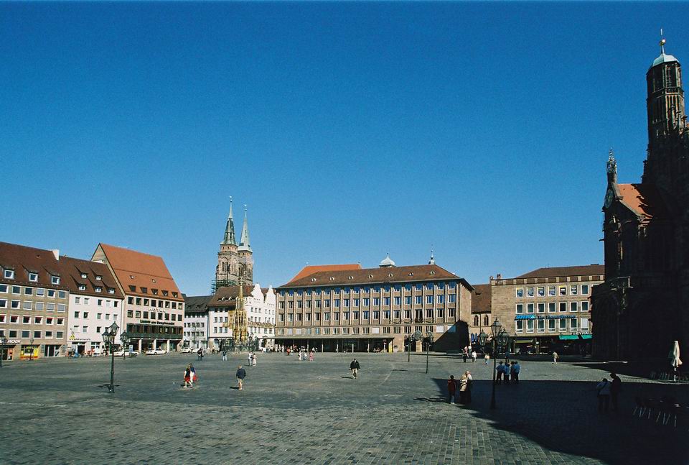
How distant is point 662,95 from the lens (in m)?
76.4

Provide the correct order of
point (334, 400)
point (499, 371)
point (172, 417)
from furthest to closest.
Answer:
point (499, 371) > point (334, 400) > point (172, 417)

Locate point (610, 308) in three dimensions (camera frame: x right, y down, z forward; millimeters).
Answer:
(28751, 8226, 67438)

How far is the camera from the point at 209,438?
60.1 ft

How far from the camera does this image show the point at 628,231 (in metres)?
68.8

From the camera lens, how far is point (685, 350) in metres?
60.4

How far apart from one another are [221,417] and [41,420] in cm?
619

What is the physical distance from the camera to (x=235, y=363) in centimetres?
6675

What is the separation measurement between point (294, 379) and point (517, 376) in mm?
14647

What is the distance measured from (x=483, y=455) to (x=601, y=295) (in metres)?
59.8

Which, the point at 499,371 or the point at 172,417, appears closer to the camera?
the point at 172,417

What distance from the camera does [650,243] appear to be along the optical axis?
67562mm

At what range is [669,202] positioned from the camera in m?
69.9

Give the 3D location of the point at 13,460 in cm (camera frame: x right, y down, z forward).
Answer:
(-813, 559, 1534)

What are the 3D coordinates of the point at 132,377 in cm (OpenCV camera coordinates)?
(-1461, 999, 4297)

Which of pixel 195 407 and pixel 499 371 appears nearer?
pixel 195 407

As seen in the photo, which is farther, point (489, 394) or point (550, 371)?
point (550, 371)

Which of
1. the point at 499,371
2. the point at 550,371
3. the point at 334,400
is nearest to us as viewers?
the point at 334,400

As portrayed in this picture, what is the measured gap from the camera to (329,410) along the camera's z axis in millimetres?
24812

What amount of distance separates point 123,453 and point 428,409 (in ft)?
43.0

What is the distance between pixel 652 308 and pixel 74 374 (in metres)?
55.9

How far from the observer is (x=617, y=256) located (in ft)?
230

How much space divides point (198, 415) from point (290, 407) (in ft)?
13.3
